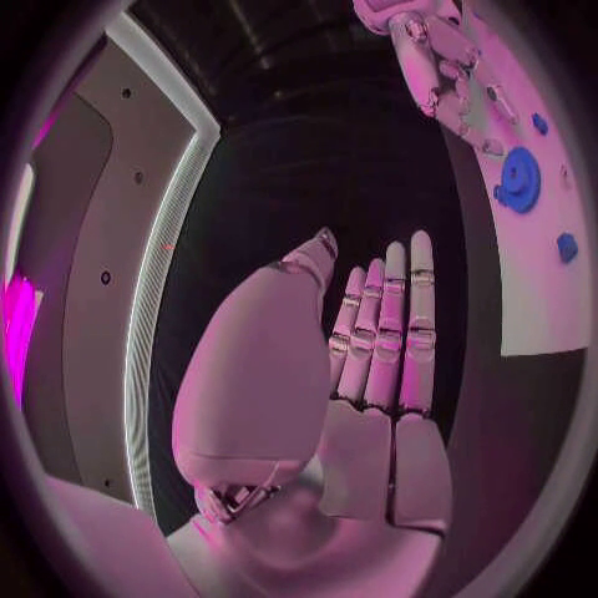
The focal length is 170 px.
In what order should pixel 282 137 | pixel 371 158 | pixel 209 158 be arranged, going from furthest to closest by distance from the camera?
pixel 209 158
pixel 282 137
pixel 371 158

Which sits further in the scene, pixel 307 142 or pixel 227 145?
pixel 227 145

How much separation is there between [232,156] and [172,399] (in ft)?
4.33

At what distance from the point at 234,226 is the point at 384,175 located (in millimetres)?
732

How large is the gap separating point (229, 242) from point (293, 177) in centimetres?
40.8

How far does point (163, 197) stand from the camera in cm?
88.9

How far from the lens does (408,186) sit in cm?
54.5

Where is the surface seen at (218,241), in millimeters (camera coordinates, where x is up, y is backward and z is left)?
(245, -809, 435)

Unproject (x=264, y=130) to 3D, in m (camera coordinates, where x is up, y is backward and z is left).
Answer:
(0.973, -0.967, 0.262)

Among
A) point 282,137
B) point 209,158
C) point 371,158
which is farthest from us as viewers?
point 209,158

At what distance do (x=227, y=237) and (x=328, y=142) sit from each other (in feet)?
2.18

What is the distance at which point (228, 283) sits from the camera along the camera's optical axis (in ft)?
2.34

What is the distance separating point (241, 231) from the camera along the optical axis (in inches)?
30.37

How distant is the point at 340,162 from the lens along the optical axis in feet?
2.26

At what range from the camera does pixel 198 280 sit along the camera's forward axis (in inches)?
31.02

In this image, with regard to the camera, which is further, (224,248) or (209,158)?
(209,158)

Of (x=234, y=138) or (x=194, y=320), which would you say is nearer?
(x=194, y=320)

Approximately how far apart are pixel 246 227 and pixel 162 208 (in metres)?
0.74

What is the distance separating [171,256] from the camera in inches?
36.67

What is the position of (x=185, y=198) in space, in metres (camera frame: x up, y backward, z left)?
(0.589, -0.981, 0.852)

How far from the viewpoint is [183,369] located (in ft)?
2.29

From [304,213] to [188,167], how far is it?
3.514 ft

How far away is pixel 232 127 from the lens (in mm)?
1173
